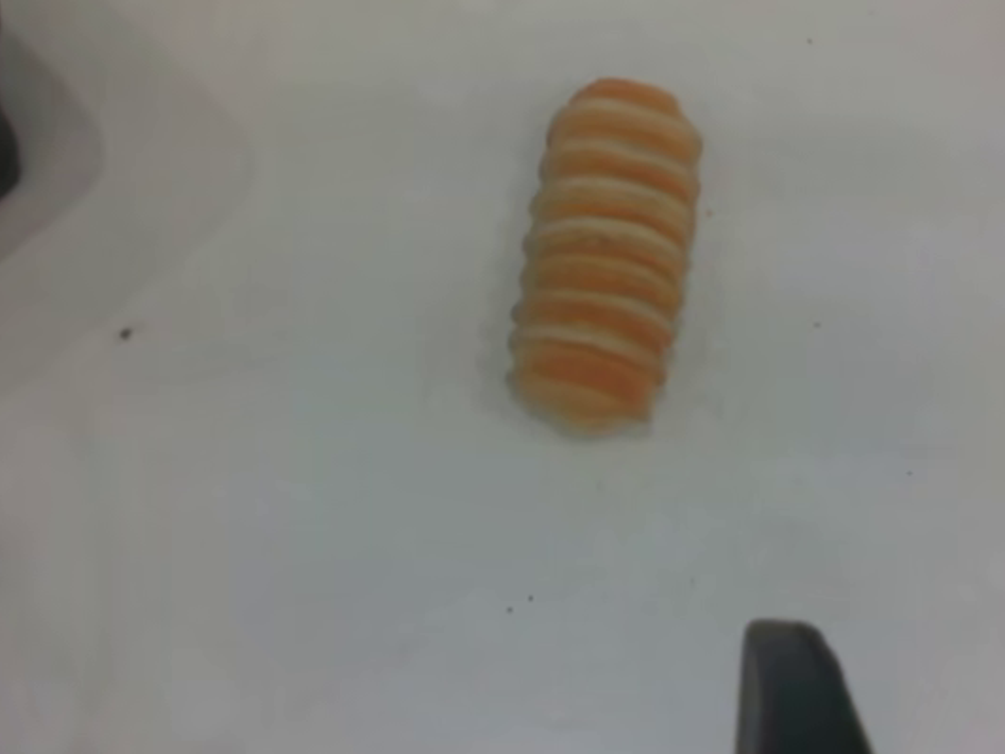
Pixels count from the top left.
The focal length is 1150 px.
### 1.6 in of clearance, enough for the bread near (x=605, y=254)?
A: No B: Yes
A

### i need the depth for the bread near (x=605, y=254)
A: 9.8 in B: 16.6 in
B

